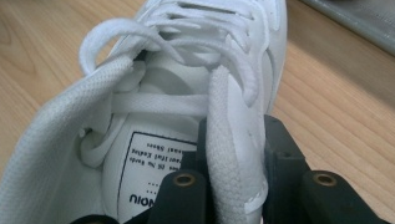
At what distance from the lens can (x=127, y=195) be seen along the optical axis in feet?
0.351

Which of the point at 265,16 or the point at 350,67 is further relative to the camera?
the point at 350,67

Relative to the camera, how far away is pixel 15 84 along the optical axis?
0.203m

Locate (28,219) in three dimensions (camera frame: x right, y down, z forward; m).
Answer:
(-0.048, 0.031, 0.079)

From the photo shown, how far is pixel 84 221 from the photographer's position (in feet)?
0.200

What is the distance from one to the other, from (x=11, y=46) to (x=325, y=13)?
0.831 ft

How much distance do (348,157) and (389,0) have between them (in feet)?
0.519

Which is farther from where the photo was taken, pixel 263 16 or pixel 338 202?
pixel 263 16

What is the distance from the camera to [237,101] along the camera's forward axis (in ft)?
0.303

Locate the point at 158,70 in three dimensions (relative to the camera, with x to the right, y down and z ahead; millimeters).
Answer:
(-17, -18, 120)

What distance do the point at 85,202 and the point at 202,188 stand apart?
54 millimetres

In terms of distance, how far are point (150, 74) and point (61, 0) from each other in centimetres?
17.5

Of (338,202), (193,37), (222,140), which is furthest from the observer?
(193,37)

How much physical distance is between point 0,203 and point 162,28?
7.7 cm

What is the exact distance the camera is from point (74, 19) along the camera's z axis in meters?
0.232

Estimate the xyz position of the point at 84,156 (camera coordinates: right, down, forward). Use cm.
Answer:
(-4.2, 1.6, 10.3)

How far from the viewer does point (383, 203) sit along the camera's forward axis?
5.99 inches

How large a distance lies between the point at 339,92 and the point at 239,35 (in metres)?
0.118

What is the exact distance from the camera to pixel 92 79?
85 mm

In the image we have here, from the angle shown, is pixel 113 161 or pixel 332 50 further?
pixel 332 50

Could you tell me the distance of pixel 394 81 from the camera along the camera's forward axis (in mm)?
192

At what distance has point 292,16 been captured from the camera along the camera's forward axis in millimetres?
225

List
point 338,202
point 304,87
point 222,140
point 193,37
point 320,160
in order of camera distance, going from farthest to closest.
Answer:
point 304,87 > point 320,160 > point 193,37 > point 222,140 > point 338,202
